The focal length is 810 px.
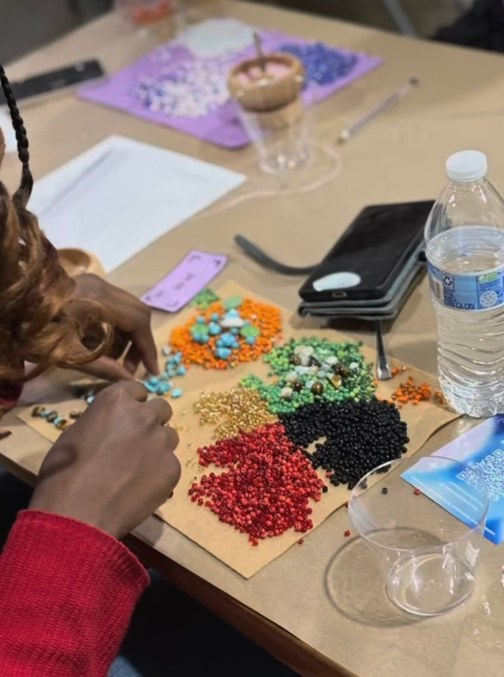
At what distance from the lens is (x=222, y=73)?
66.3 inches

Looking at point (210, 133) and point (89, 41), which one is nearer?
point (210, 133)

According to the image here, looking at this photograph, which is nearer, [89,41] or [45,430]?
[45,430]

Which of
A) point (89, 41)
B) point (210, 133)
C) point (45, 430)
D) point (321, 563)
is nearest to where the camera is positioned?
point (321, 563)

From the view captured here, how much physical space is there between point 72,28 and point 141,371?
2.27 metres

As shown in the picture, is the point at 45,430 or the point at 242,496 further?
the point at 45,430

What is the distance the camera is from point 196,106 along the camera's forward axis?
1614mm

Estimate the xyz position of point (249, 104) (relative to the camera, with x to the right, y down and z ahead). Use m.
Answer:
(0.00, -0.40, 1.39)

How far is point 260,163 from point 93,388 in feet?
1.89

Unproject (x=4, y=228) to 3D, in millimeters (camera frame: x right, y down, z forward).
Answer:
(-221, -98, 724)

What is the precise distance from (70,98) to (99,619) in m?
1.27

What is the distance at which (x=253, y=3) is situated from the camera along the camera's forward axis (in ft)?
6.30

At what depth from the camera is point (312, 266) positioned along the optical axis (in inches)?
45.3

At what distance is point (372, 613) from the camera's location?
28.6 inches

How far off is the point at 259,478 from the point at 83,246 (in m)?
0.64

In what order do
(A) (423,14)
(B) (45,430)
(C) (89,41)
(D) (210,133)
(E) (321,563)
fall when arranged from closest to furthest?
(E) (321,563)
(B) (45,430)
(D) (210,133)
(C) (89,41)
(A) (423,14)

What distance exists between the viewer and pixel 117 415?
0.89 m

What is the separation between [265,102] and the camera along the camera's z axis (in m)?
1.38

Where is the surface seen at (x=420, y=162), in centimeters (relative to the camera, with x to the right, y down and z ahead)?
(27, -28, 130)

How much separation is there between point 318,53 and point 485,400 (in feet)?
3.29

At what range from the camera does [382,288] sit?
1.00 m

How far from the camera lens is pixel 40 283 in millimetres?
787

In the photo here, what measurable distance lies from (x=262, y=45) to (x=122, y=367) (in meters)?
0.97
